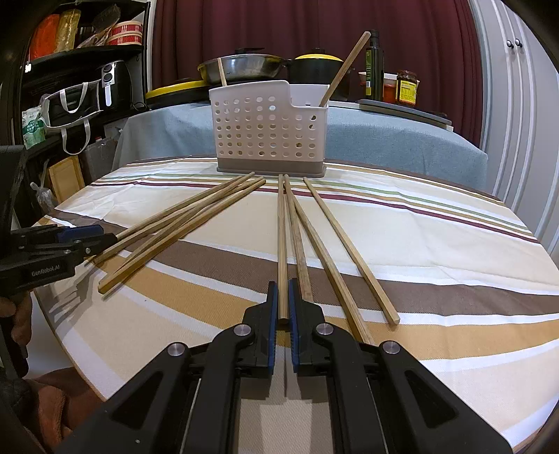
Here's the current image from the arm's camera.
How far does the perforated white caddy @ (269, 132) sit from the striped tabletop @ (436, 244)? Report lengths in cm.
26.4
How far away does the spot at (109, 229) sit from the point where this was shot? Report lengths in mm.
203
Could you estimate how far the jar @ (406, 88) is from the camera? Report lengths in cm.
44.4
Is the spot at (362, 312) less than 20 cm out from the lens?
yes
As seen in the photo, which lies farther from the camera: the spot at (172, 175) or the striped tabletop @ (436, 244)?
spot at (172, 175)
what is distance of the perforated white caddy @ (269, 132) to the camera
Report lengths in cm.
29.1
